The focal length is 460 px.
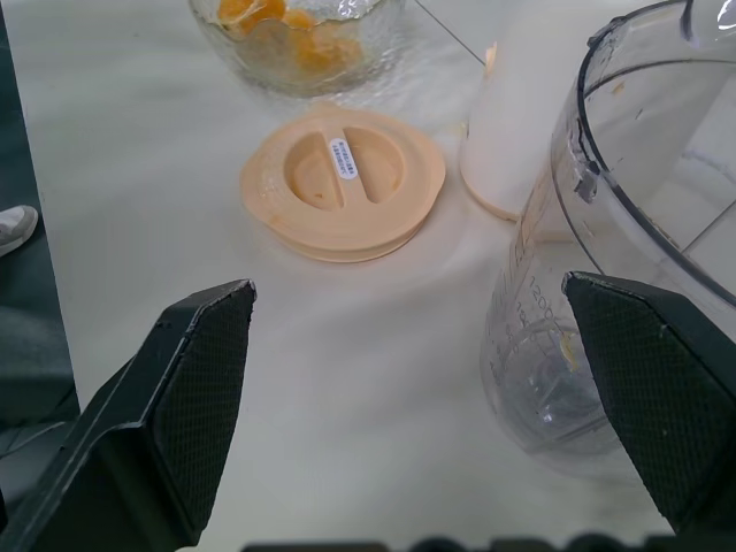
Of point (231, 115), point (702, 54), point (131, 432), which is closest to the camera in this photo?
point (131, 432)

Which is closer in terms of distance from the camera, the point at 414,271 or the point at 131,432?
the point at 131,432

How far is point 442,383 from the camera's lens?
25.2 cm

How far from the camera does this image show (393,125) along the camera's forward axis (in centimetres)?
33.2

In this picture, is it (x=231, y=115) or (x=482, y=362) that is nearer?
(x=482, y=362)

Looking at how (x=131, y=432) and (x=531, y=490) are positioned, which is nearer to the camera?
(x=131, y=432)

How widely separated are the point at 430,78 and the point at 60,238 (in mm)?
321

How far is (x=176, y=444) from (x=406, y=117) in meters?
0.354

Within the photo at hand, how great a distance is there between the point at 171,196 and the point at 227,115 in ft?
0.299

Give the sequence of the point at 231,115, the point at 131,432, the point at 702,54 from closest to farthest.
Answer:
the point at 131,432, the point at 702,54, the point at 231,115

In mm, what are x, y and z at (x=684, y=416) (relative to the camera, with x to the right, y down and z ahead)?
(47, 21, 65)

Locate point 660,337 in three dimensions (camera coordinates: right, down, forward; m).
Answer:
(0.047, 0.010, 0.070)

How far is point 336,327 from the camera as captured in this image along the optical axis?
0.269 metres

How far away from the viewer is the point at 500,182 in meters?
0.298

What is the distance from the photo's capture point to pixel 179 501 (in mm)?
63

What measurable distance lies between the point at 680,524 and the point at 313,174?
28.2cm

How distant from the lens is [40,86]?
0.380m

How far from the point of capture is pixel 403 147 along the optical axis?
1.048 ft

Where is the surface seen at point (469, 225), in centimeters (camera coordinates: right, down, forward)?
(7.3, -3.4, 31.3)

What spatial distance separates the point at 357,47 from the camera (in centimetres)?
35.9

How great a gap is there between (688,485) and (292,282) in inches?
9.41

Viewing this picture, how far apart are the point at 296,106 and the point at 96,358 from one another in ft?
0.799

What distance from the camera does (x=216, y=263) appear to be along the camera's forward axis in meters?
0.290
